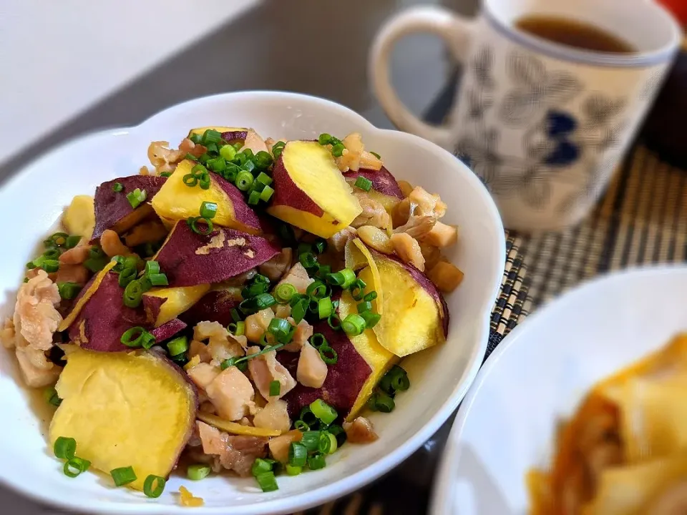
### distance camera the sweet potato slice seen at <125, 411>
[cm]
23.9 centimetres.

### The spot at <332, 83> — depth in cm?
52.1 centimetres.

### I'm wondering how far the sweet potato slice seen at <125, 411> is from the cooked chicken piece seen at <232, 448>. [cm]
3.7 centimetres.

### how far between the mug handle seen at <385, 46> and the purple sweet potato skin seen at <212, 257>
[cm]
19.1 centimetres.

### Report the depth value at the purple sweet potato skin seen at <212, 257>. [cm]
24.8 centimetres.

### How far are the spot at <30, 212> and the spot at <663, 347> from each other in cm?
26.8 centimetres.

### From this vantage point, how far off is the cooked chicken piece seen at <232, 448> in cm?
24.3 centimetres.

